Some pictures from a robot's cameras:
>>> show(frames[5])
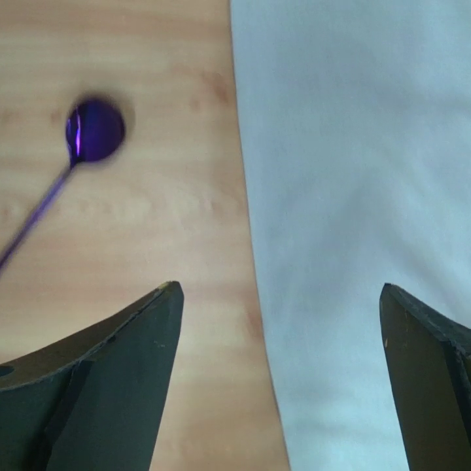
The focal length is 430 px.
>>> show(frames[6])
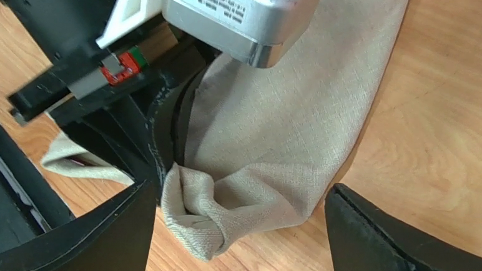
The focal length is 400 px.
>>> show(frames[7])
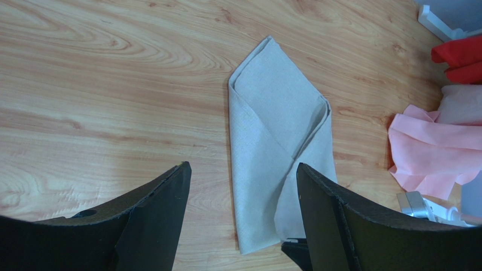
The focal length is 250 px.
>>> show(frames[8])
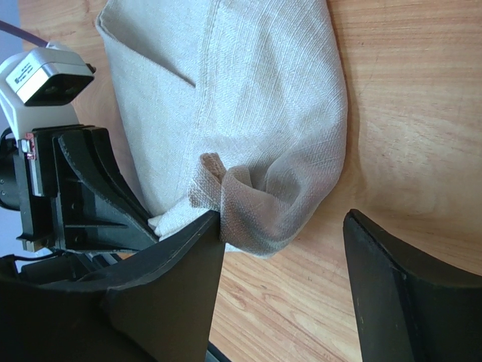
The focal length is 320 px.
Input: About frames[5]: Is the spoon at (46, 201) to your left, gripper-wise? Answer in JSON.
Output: {"result": true}
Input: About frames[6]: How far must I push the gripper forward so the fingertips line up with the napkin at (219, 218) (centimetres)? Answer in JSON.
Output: {"result_cm": 1.0}
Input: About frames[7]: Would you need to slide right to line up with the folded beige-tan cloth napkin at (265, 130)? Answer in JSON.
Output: {"result": true}
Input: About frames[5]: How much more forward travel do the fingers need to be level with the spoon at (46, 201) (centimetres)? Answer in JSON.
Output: {"result_cm": 13.8}
